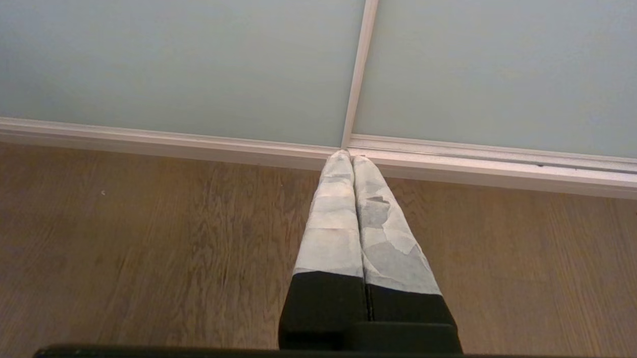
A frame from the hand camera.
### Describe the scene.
A gripper with two closed fingers wrapped in whitish tape points toward frosted panels that look like sliding doors. The panels have pale frames and rails along the bottom. The floor in front of them is brown with a wood grain.

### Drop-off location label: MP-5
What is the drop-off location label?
MP-5

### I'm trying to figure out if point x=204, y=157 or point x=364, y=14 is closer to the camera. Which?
point x=364, y=14

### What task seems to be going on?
The gripper may be about to slide one of the frosted panels, though no clear action is visible.

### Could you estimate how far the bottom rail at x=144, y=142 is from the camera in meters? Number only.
0.743

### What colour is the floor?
Brown

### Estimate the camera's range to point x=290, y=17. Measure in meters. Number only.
0.478

